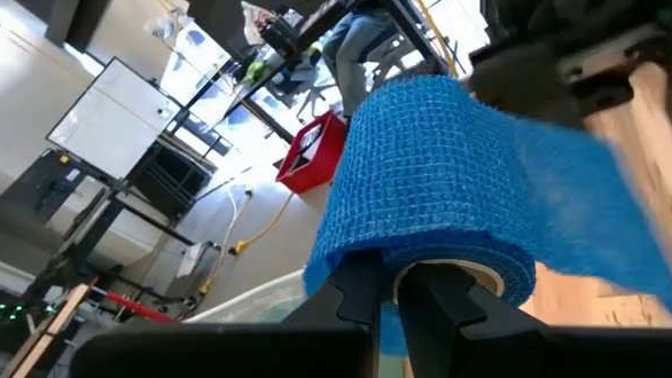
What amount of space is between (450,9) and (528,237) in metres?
3.045

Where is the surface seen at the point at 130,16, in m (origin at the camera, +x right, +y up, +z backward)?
(-1.895, 1.592, -3.457)

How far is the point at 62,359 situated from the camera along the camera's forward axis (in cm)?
255.7

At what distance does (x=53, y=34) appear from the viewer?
3571mm

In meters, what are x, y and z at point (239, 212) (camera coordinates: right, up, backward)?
(-0.927, -0.226, -3.585)

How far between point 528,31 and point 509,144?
0.076m

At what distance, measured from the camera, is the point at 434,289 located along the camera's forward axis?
0.232 ft

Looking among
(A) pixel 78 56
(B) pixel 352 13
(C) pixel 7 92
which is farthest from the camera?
(A) pixel 78 56

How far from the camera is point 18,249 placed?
123.25 inches

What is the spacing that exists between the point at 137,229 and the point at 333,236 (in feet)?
15.101

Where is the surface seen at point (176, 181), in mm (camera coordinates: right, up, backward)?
(-1861, 86, -4364)

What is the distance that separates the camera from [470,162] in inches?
3.81

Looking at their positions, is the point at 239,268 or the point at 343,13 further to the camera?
the point at 239,268

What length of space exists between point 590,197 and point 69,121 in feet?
13.827

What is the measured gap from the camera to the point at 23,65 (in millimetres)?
3418

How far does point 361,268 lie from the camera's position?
0.081 metres

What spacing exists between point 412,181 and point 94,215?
3320 mm

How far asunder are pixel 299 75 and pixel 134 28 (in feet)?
5.473

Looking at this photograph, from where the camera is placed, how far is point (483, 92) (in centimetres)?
16.1

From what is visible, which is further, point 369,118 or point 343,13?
point 343,13

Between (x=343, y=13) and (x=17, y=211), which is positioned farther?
(x=17, y=211)

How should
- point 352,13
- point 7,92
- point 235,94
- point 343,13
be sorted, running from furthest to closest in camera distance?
point 7,92 > point 235,94 > point 352,13 > point 343,13

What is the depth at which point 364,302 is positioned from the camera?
0.066 meters
